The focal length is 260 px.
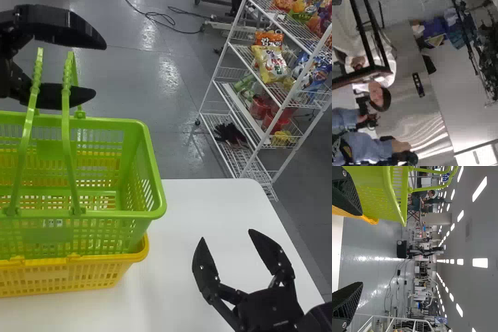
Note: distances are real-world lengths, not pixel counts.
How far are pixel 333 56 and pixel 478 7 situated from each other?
2401mm

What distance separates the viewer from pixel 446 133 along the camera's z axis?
385.1cm

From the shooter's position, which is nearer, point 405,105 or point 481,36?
point 481,36

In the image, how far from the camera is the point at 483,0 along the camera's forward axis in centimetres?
365.8

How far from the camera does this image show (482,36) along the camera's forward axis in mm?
2960

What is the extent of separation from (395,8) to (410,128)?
1745 mm

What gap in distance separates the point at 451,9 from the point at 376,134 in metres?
2.193

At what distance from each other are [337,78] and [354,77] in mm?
108

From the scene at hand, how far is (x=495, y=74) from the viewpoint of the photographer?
305.9 cm

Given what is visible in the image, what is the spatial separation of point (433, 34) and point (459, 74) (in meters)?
0.948

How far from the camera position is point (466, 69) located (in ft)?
14.954

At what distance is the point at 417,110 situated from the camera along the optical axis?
12.811 ft

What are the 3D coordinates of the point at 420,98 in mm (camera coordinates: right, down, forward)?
(81, 228, 3890)

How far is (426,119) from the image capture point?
12.772 ft

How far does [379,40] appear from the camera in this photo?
200.5 cm

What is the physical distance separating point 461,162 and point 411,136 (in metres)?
0.816

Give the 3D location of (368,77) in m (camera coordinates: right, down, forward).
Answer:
(-0.303, -0.039, 1.788)

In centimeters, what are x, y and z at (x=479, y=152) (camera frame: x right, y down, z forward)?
(92.3, 98.7, 368.0)

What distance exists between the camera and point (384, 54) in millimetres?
2031
